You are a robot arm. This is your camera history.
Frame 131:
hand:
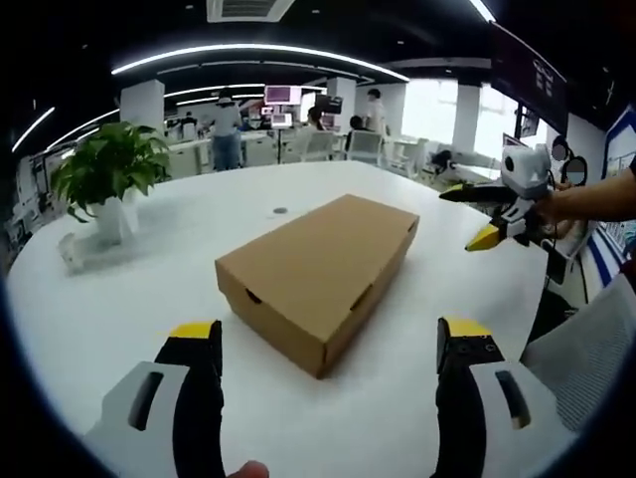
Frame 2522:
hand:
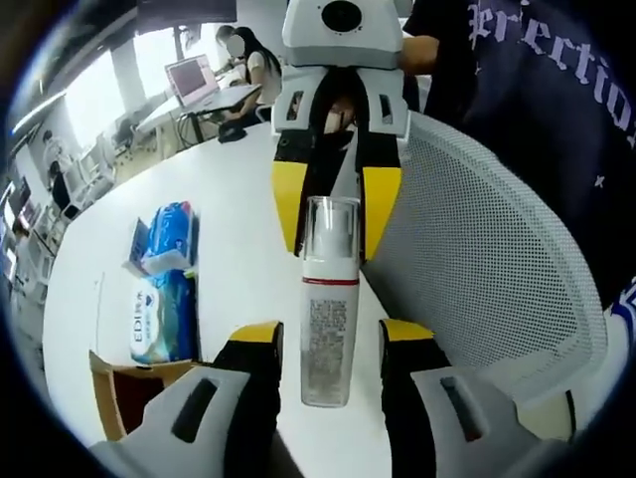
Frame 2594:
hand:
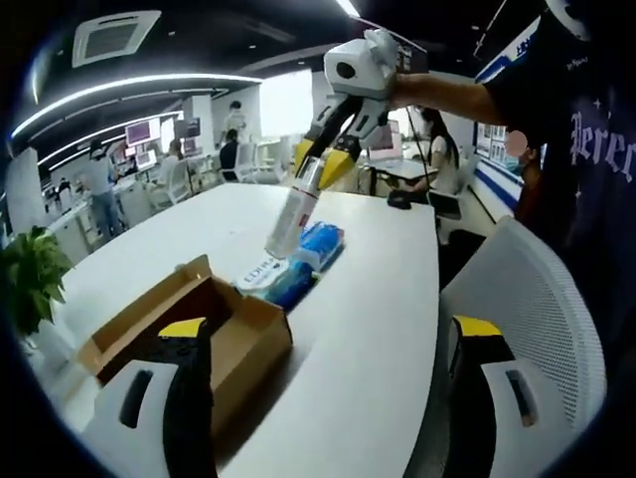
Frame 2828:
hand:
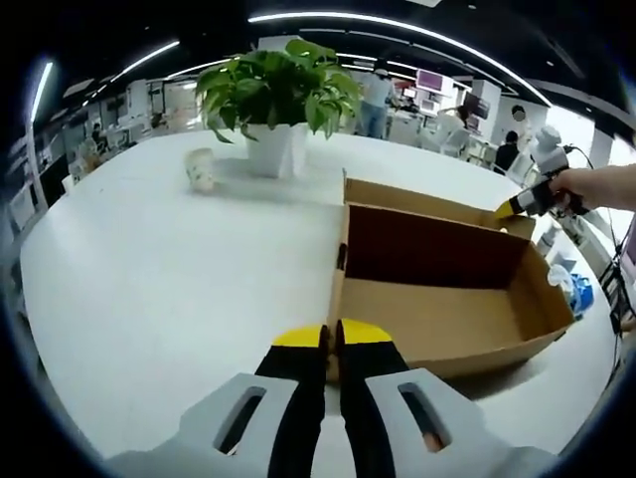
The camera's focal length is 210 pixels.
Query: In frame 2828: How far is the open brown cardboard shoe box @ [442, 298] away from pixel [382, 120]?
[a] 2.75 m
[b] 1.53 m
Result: a
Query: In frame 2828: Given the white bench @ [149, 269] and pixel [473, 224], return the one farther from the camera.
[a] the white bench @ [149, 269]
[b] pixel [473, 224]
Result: b
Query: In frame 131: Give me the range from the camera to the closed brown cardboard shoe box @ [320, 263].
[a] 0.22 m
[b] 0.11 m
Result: a
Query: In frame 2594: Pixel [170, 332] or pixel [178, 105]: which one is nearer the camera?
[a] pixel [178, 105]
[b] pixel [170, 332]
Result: b
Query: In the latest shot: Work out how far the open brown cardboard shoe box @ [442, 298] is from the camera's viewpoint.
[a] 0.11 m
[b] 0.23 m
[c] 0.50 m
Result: b
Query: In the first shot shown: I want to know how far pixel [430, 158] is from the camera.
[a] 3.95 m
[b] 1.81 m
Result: a
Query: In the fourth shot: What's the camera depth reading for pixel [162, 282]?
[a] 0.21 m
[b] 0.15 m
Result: a
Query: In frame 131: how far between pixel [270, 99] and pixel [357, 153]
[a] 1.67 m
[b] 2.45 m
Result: a
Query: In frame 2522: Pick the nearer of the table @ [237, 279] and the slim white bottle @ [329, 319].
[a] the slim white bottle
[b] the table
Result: a
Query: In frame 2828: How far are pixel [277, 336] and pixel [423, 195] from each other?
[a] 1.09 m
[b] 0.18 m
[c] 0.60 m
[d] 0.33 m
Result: d
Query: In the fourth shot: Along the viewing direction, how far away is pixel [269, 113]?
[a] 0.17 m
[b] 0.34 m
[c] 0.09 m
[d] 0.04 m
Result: b
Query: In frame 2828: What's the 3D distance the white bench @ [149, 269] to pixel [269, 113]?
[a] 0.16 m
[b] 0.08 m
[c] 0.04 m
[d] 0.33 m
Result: d
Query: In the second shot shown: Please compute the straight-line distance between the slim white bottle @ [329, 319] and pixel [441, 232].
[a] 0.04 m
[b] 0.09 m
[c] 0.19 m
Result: c
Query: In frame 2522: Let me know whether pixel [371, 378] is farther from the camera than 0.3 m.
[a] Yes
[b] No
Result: b
